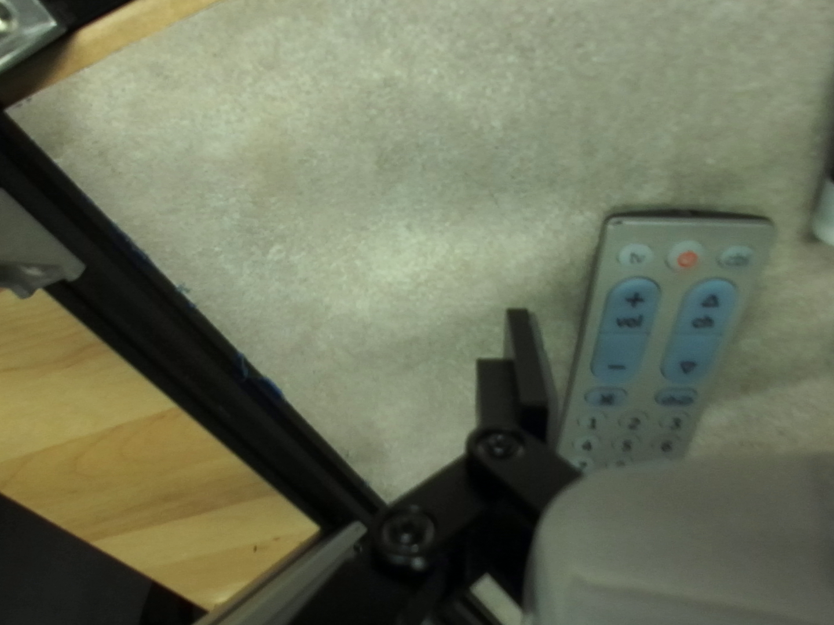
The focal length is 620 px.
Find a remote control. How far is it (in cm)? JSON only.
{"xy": [680, 259], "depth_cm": 17.5}
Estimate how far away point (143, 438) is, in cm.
26.0
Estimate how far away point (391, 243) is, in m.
0.192
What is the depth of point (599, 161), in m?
0.175
